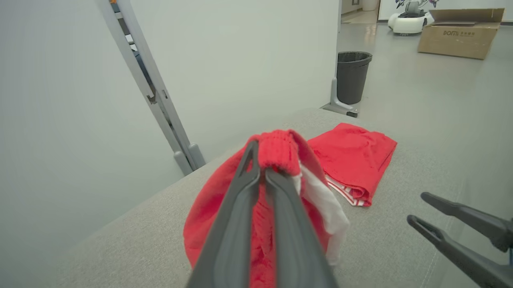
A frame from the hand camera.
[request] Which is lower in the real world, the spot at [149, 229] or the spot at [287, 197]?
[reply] spot at [149, 229]
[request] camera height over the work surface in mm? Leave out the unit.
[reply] 352
